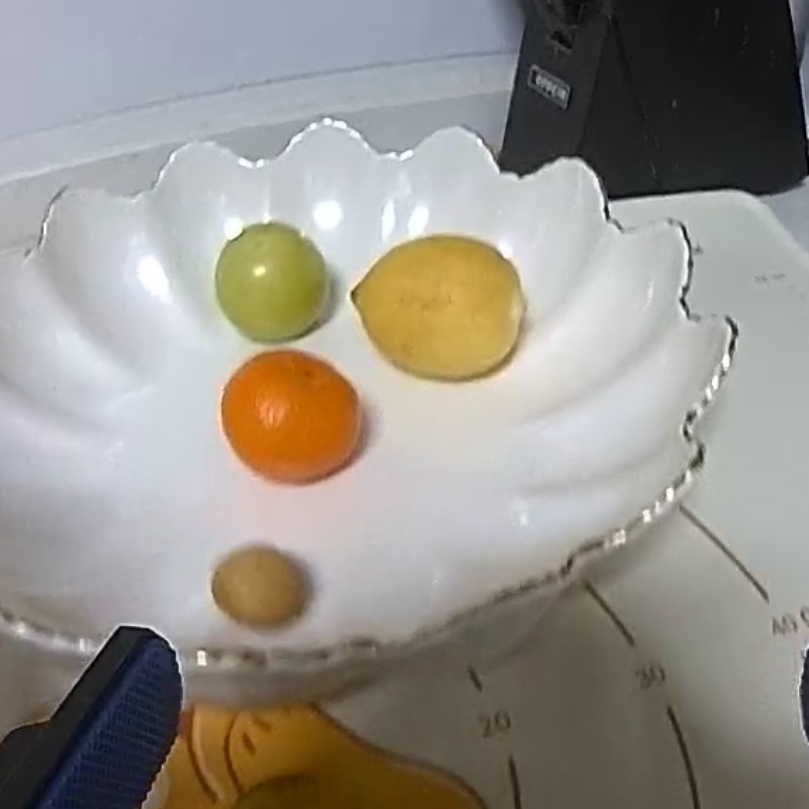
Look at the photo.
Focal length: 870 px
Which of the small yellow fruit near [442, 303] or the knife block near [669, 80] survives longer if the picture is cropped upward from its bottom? the knife block
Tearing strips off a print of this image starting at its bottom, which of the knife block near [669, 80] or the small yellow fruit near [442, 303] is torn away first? the small yellow fruit
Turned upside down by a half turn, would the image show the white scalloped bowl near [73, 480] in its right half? yes
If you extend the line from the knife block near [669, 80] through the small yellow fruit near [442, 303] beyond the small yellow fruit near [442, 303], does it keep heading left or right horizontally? left
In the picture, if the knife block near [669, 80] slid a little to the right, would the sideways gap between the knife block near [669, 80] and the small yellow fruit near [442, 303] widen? yes
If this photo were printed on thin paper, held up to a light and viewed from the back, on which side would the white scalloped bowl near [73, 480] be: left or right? right
